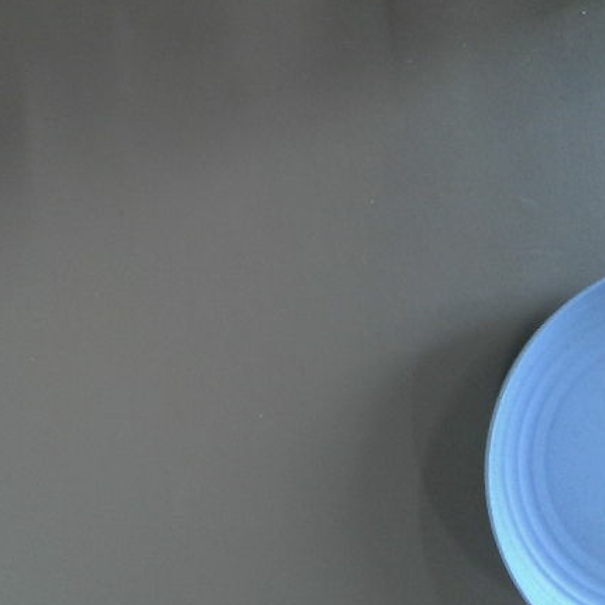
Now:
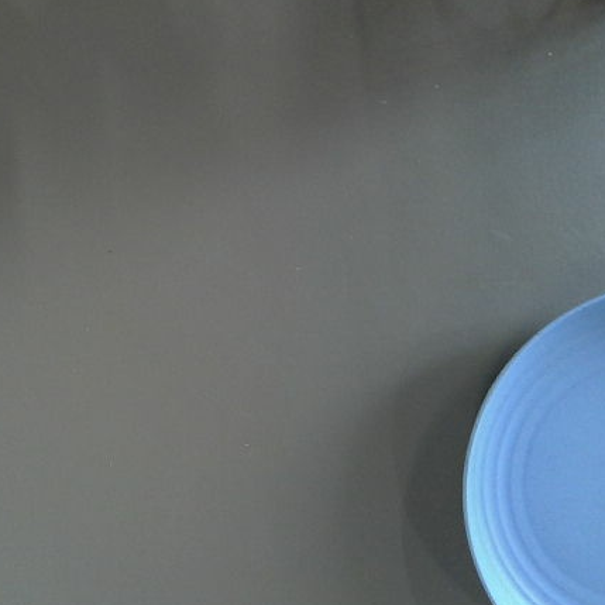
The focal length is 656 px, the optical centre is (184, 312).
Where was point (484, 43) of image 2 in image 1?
[515, 0]
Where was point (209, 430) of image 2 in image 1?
[222, 401]
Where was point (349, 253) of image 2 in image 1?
[370, 218]
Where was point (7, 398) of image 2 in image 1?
[13, 365]
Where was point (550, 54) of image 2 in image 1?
[584, 13]
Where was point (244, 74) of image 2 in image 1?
[264, 29]
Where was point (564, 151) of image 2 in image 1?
[596, 115]
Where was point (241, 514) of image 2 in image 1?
[254, 487]
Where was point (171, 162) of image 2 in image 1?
[186, 121]
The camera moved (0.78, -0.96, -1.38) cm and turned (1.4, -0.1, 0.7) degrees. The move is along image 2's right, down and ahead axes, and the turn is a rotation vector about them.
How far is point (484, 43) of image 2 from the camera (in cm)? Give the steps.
Match in image 1: (515, 0)
Lens distortion: small
With the camera's turn undone = (515, 0) rotated by (-1.4, 0.1, -0.7) degrees = (509, 15)
Parallax in y = 15 − 43 = -28 px
Pixels from centre = 15 − 312 = -297 px
Depth = (focal length × move down − pixels from centre × move ahead) ÷ parallax = (656 × (-0.96) − (-297) × (-1.38)) ÷ (-28) = (-629.76 − 409.86) ÷ (-28) = -1039.62 ÷ (-28) = 37.1 cm
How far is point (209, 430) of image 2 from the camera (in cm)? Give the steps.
Match in image 1: (222, 401)
Lens distortion: small
With the camera's turn undone = (222, 401) rotated by (-1.4, 0.1, -0.7) degrees = (224, 417)
Parallax in x = 224 − 209 = 15 px
Pixels from centre = 224 − 184 = 40 px
Depth = (focal length × move right − pixels from centre × move ahead) ÷ parallax = (656 × 0.78 − 40 × (-1.38)) ÷ 15 = (511.68 − (-55.2)) ÷ 15 = 566.88 ÷ 15 = 37.8 cm
